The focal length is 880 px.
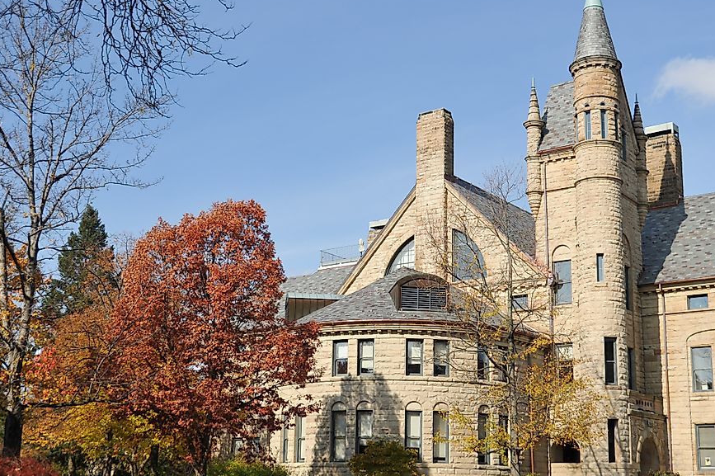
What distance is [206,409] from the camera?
87.3ft

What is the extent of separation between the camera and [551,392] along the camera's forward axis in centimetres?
3089

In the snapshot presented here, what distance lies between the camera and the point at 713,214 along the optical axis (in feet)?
137

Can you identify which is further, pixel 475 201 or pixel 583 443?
pixel 475 201

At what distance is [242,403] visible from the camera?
28051 mm

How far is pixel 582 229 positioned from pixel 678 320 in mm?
6009

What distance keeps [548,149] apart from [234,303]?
18638 mm

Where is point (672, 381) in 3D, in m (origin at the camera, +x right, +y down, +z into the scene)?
(13.84, 6.30, 37.98)

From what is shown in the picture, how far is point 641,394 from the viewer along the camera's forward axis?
121 feet

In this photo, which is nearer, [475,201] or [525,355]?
[525,355]

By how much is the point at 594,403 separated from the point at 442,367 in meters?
6.14

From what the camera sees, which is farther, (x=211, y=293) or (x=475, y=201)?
(x=475, y=201)

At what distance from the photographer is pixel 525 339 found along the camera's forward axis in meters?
35.2

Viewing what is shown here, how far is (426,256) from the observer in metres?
41.8

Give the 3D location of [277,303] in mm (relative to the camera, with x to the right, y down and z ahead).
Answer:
(-2775, 2302, 30697)

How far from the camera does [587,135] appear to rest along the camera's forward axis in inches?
1500

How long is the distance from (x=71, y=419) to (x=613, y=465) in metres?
20.7

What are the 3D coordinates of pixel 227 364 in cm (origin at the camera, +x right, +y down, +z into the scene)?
(-414, 403, 2813)

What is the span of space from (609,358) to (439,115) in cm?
1448

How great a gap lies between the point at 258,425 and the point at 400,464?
6.60 meters

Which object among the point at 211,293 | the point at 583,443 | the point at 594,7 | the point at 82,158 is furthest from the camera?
the point at 594,7

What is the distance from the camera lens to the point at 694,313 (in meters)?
37.8

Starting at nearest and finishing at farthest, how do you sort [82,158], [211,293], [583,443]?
[82,158], [211,293], [583,443]
